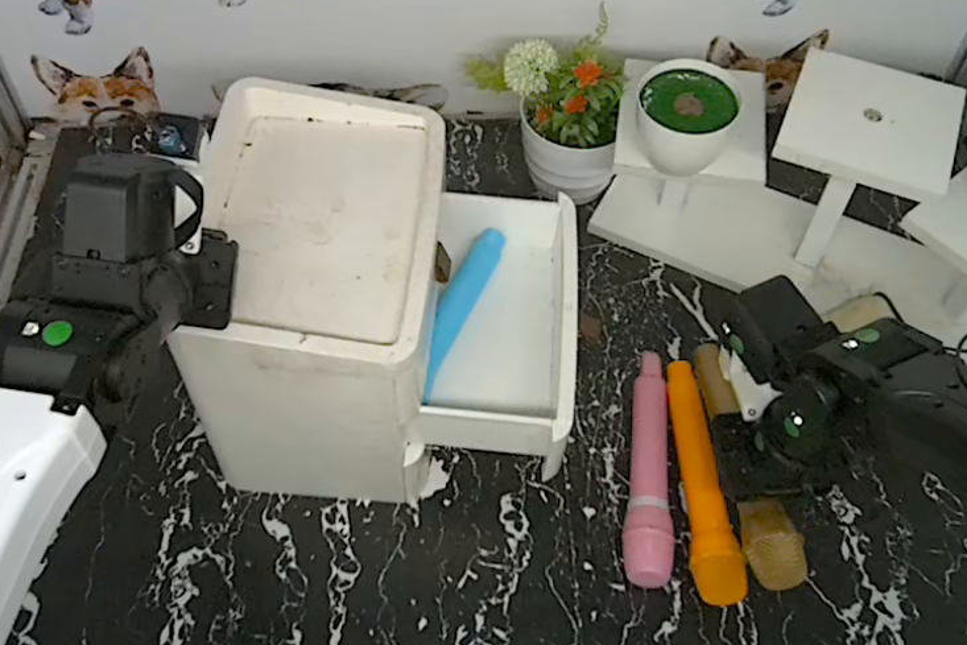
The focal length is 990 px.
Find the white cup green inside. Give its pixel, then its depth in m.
(686, 111), 0.925 m
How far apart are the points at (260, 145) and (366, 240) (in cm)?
14.8
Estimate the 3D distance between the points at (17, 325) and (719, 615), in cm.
64.5
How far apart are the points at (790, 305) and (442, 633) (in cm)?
40.8
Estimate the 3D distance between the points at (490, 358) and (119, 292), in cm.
43.6
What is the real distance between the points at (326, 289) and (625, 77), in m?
0.44
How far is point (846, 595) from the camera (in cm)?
87.0
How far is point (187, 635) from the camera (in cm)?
84.9
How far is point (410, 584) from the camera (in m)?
0.88
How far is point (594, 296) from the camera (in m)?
1.07
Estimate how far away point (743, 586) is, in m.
0.83
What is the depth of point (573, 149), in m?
1.06
